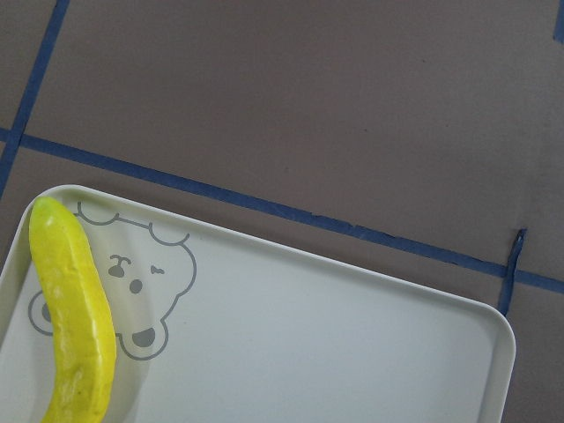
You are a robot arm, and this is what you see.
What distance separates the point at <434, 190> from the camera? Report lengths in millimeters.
around 332 millimeters
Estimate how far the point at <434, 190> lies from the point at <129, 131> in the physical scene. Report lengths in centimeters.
around 24.6 centimeters
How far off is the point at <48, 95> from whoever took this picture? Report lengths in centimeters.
around 31.5 centimeters
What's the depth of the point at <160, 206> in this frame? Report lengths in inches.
around 12.4 inches
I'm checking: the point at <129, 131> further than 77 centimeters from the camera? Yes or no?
no
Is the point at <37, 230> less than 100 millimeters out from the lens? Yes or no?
no
